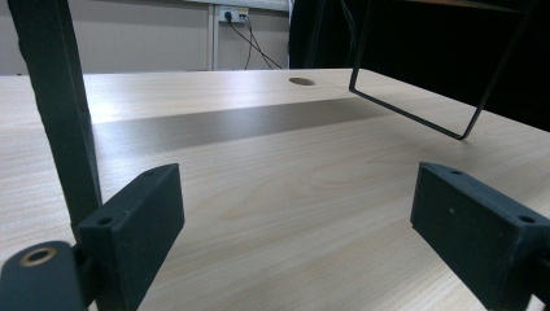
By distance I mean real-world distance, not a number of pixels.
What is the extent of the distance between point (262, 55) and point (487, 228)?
1.869 metres

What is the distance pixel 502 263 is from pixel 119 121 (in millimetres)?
394

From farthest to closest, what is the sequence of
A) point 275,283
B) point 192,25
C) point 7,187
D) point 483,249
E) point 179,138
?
1. point 192,25
2. point 179,138
3. point 7,187
4. point 275,283
5. point 483,249

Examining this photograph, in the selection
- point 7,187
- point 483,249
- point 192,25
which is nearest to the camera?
point 483,249

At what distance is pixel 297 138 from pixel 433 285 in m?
0.231

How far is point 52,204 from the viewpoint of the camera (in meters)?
0.217

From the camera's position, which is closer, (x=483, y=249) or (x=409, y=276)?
(x=483, y=249)

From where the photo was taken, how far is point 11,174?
243 millimetres

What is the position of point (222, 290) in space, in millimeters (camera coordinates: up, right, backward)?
(-81, -32, -169)

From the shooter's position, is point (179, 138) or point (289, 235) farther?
point (179, 138)

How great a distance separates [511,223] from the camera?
67 mm

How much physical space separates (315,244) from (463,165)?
0.264 meters

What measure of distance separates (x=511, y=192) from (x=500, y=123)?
29.9cm

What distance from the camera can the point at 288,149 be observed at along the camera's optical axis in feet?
1.123

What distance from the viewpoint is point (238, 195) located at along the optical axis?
25.3 cm

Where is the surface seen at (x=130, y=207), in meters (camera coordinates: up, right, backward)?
(-0.013, -0.035, -0.068)

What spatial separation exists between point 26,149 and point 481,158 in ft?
1.781

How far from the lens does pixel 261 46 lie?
1.787 metres

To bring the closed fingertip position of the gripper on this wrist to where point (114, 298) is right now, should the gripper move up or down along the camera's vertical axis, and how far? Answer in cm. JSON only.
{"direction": "down", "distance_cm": 2.6}

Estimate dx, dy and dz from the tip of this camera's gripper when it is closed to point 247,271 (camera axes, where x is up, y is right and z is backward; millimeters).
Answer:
(-68, -28, -70)

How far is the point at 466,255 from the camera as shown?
3.17 inches

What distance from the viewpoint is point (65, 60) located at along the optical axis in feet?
0.404

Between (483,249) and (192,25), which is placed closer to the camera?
(483,249)

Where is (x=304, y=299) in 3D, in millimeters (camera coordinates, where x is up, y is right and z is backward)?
(-87, 18, -170)

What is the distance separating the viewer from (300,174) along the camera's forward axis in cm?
29.6

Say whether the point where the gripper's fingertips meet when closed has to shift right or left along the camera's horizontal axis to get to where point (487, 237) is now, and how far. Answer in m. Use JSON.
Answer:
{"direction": "right", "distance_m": 0.046}

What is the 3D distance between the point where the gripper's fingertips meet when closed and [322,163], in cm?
21.1
